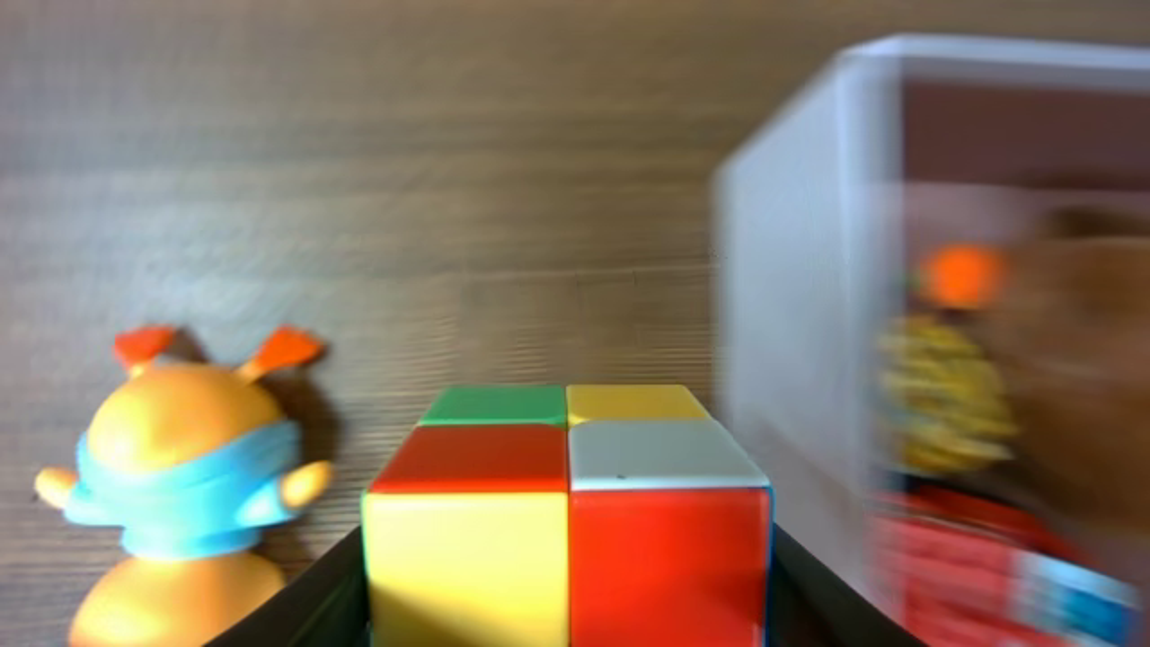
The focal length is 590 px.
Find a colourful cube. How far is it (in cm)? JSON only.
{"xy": [597, 401], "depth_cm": 10.3}
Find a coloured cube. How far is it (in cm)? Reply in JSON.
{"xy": [672, 505], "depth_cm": 7.1}
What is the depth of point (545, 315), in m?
0.210
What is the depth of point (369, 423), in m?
0.203
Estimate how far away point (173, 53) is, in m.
0.205
